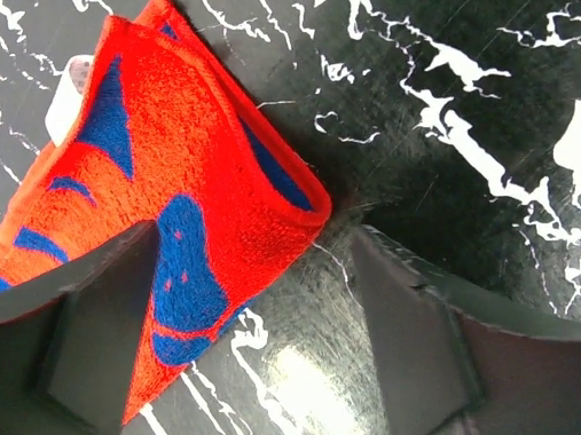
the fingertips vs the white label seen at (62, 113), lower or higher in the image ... lower
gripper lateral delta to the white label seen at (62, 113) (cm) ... 8 left
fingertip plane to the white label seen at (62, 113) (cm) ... 6
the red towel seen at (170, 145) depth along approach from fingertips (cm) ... 4
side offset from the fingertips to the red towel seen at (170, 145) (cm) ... 4 left
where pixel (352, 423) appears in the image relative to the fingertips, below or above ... below
